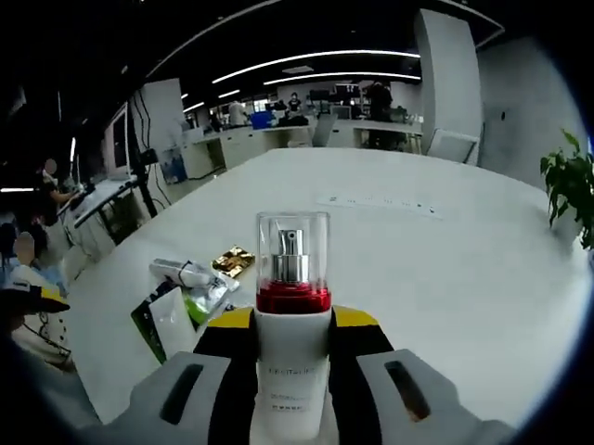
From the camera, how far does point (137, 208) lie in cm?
144.7

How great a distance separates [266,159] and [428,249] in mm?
758

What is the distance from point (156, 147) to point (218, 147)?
1.46 metres

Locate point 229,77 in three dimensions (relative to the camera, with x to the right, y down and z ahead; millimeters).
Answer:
(-1814, -4108, 4180)

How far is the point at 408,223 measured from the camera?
33.0 centimetres

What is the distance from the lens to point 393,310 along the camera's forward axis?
0.634 ft

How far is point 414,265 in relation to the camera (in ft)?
0.80

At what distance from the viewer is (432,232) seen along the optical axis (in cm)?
29.9

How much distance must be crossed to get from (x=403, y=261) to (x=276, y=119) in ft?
8.67

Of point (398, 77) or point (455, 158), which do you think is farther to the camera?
point (398, 77)

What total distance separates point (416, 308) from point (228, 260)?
280 mm

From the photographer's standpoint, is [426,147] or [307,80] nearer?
[426,147]

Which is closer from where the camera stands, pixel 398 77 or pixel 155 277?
pixel 155 277

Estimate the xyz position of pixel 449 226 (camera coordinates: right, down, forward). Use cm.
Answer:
(30.9, 0.7, 30.2)

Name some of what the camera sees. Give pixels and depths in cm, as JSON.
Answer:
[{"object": "white pump bottle", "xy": [292, 278], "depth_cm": 9.1}]

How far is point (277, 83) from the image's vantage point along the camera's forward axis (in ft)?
15.03

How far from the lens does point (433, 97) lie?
1.62 m

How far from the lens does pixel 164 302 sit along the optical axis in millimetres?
213
